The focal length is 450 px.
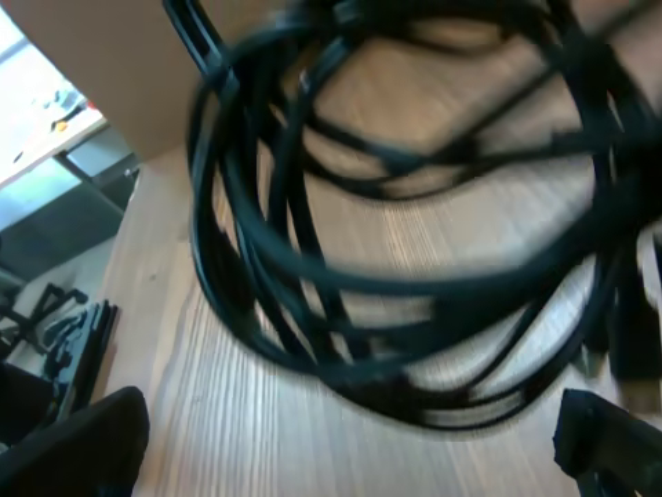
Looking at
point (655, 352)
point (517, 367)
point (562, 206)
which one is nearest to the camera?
point (655, 352)

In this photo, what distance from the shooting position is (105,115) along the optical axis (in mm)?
814

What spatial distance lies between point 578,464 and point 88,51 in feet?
2.851

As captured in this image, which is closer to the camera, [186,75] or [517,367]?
[517,367]

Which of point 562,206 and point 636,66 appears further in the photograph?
point 636,66

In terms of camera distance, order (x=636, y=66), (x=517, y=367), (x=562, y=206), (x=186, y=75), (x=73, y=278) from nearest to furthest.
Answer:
(x=517, y=367) < (x=562, y=206) < (x=636, y=66) < (x=186, y=75) < (x=73, y=278)

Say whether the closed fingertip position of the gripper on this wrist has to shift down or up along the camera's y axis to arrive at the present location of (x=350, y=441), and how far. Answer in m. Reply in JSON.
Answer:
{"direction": "down", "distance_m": 0.094}

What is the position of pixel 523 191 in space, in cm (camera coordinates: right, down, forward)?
(16.0, -4.8, 36.1)

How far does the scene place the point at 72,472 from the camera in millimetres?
73

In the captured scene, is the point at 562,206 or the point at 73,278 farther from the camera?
the point at 73,278

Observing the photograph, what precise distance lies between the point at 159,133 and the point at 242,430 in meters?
0.654

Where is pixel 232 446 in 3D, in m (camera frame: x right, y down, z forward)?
(-0.075, 0.151, 0.346)

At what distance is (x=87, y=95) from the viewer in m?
0.791

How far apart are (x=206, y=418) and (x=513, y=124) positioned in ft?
1.260

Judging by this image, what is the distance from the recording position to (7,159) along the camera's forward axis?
7.001 feet

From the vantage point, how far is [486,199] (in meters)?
0.376

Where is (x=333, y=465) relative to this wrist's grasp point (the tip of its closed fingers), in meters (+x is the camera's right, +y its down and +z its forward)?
(-0.004, 0.109, 0.200)

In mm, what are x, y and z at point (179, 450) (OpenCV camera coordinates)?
(-122, 164, 370)

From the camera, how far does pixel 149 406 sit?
1.391 ft

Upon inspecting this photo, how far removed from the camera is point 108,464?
0.083m

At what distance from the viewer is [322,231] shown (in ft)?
1.521

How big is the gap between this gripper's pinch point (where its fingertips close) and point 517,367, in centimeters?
21.3

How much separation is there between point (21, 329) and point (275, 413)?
2748mm

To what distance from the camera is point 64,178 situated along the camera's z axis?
8.109 feet

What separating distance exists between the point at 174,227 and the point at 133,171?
2.001 metres

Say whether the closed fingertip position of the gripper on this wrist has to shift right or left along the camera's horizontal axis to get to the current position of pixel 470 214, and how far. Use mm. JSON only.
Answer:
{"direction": "right", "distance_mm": 114}

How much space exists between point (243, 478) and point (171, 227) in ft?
1.329
